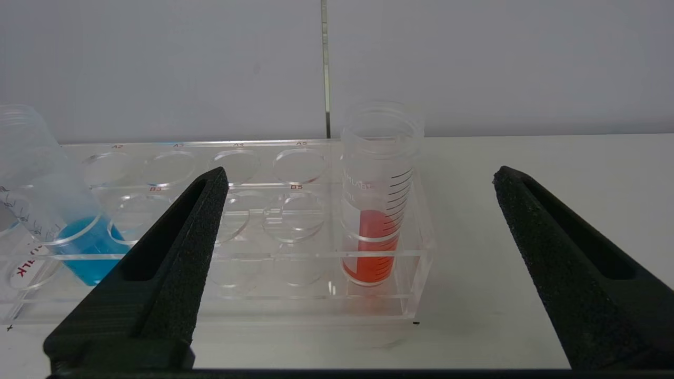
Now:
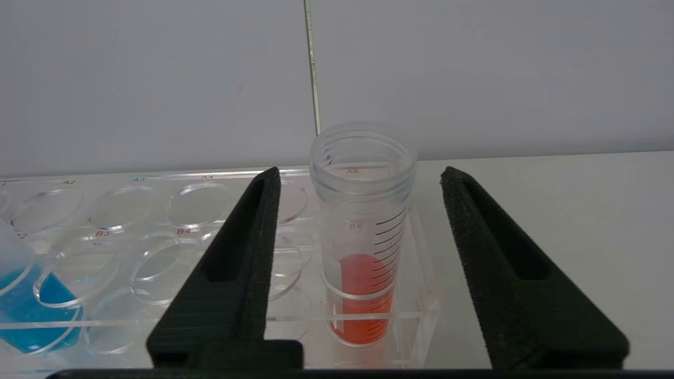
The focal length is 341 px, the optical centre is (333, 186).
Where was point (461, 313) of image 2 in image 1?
[453, 260]
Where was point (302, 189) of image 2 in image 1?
[321, 156]
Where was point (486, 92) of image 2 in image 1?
[487, 75]
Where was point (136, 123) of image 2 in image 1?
[178, 95]
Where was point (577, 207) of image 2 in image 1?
[561, 179]
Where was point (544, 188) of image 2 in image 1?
[534, 162]
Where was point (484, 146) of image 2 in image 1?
[484, 123]
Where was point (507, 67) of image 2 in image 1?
[507, 53]
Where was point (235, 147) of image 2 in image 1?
[263, 119]
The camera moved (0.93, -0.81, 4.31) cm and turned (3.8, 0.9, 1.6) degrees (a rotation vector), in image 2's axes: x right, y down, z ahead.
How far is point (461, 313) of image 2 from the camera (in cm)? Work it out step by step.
In image 1: (453, 260)
Lens distortion: small
Without the rotation = (453, 260) rotated by (-3.8, -0.9, -1.6) degrees = (451, 280)
Parallax in y = 280 - 313 = -33 px
Pixels from centre = 280 - 186 = 94 px
Depth = (focal length * move down - pixels from centre * move ahead) / parallax = (341 * (-0.81) - 94 * 4.31) / (-33) = (-276.21 - 405.14) / (-33) = -681.35 / (-33) = 20.6 cm
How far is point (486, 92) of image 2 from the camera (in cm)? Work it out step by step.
In image 1: (487, 75)
Lens distortion: small
Without the rotation = (487, 75) rotated by (-3.8, -0.9, -1.6) degrees = (475, 96)
Parallax in x = 475 - 486 = -11 px
Pixels from centre = 475 - 333 = 142 px
Depth = (focal length * move right - pixels from centre * move ahead) / parallax = (341 * 0.93 - 142 * 4.31) / (-11) = (317.13 - 612.02) / (-11) = -294.89 / (-11) = 26.8 cm
